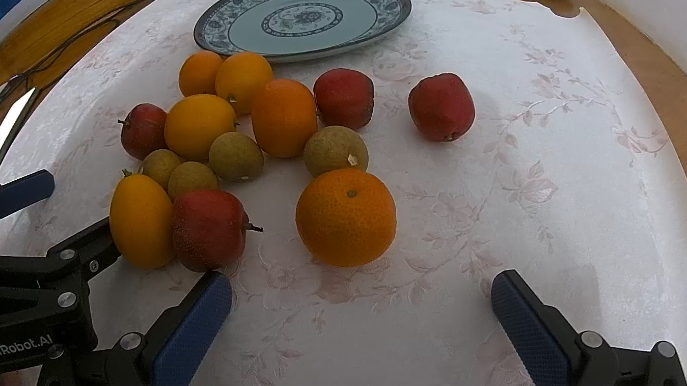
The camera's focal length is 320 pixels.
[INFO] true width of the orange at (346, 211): 3.4 centimeters
